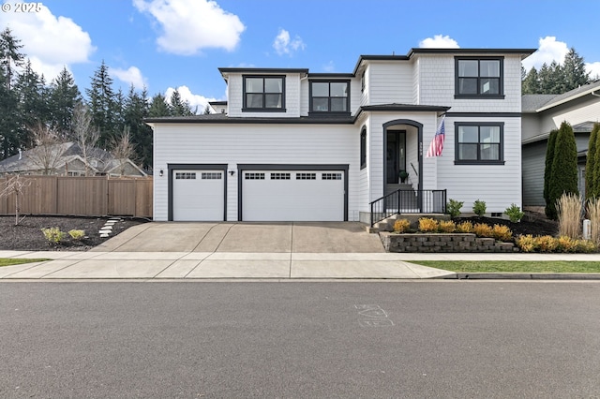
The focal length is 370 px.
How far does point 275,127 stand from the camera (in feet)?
58.4

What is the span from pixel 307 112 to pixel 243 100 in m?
3.42

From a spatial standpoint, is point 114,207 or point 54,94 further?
point 54,94

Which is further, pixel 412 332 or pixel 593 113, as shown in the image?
pixel 593 113

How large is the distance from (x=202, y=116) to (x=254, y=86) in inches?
124

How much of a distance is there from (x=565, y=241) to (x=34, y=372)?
14.2 meters

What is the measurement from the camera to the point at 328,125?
17750 millimetres

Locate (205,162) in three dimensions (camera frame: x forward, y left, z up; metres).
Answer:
(17.70, 4.56, 1.79)

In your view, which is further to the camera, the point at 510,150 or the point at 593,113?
the point at 593,113

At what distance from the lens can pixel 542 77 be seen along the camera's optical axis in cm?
5866

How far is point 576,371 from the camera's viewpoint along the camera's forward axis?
12.4ft

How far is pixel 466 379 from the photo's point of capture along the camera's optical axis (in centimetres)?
359

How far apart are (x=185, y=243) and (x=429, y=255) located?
836 centimetres

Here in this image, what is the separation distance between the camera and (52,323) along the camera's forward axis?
518 centimetres

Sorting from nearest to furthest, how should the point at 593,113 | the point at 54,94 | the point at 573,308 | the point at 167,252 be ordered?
the point at 573,308 → the point at 167,252 → the point at 593,113 → the point at 54,94

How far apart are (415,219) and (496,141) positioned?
6.81 meters

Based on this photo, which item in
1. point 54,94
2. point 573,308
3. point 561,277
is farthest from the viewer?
point 54,94

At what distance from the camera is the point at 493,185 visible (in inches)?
663

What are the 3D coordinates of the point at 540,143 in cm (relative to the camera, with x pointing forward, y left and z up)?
(2027, -1331, 309)

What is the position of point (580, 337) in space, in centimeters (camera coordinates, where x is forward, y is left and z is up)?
(476, -365, -180)

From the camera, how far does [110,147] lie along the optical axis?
47562 mm

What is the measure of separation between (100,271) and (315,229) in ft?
27.3

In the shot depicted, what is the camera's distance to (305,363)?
3.93 metres
